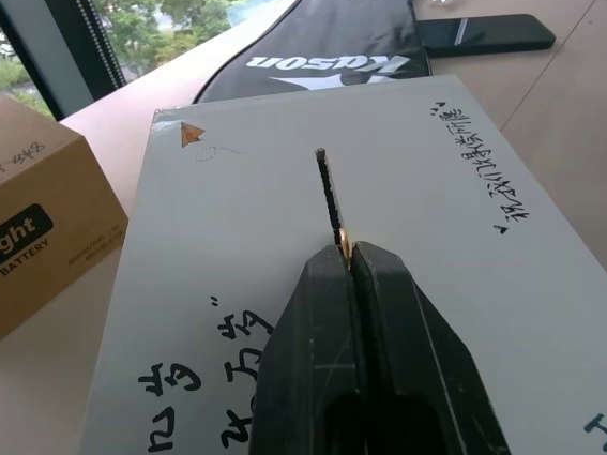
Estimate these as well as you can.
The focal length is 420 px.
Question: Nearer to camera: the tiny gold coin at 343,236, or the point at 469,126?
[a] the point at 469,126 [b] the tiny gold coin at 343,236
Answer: [b] the tiny gold coin at 343,236

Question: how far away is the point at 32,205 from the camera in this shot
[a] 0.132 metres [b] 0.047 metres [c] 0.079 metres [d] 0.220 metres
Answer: [d] 0.220 metres

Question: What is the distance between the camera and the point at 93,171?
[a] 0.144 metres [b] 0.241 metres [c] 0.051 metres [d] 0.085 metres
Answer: [b] 0.241 metres

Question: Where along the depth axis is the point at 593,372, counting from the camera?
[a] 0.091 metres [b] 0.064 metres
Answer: [a] 0.091 metres

